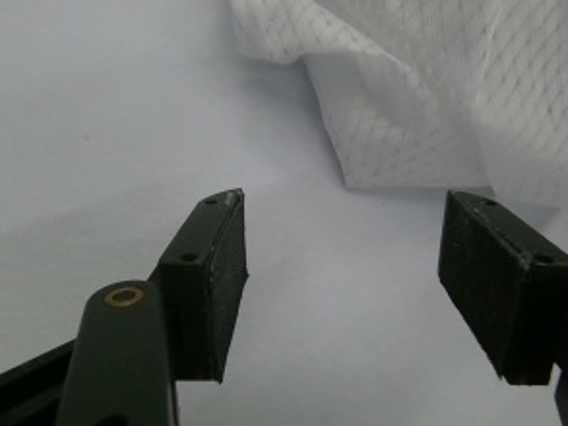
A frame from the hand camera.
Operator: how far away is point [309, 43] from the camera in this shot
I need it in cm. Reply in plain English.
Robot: It's roughly 16.0 centimeters from the lens.
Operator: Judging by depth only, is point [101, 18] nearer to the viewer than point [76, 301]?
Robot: no
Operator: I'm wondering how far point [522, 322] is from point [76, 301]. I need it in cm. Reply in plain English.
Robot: About 12.4 centimeters, straight-line.
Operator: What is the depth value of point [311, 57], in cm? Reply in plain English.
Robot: Roughly 17.0 centimeters from the viewpoint.
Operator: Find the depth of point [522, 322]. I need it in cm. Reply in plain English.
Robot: About 7.2 centimeters from the camera.
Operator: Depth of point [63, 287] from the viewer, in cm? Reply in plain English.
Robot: Roughly 13.5 centimeters.
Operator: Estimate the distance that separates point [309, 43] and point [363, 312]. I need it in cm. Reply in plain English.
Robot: Around 10.4 centimeters, point to point.
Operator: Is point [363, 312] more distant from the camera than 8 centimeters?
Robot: yes
